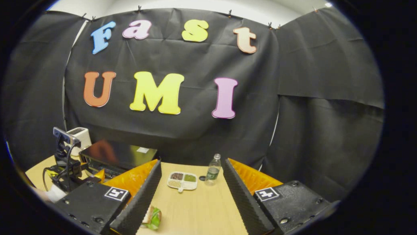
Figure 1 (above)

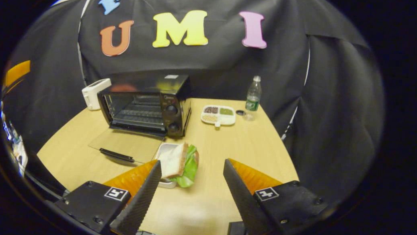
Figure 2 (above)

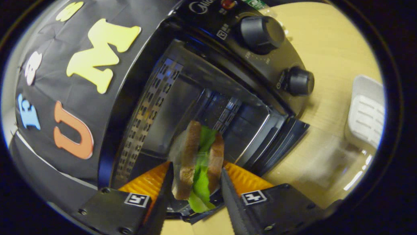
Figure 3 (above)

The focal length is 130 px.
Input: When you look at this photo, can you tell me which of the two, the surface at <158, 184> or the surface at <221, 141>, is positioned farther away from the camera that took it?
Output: surface at <221, 141>
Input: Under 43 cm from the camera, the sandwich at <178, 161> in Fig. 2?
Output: Yes.
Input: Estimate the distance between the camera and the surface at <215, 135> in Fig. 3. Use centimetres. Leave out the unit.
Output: 13.3
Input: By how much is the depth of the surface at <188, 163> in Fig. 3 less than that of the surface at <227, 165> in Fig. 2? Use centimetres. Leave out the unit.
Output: 3.2
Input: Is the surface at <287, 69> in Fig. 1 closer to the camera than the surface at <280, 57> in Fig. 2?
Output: No.
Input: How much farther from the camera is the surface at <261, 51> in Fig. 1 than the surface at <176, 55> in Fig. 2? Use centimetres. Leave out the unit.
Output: 13.1
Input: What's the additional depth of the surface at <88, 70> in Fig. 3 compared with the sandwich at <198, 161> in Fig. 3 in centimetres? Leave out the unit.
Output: 19.5
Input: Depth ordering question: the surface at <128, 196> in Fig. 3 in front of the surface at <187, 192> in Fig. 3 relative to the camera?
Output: Yes.
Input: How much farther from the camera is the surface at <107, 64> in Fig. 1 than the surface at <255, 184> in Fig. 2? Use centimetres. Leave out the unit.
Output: 53.6
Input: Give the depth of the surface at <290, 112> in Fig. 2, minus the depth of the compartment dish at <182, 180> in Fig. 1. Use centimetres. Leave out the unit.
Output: 23.4
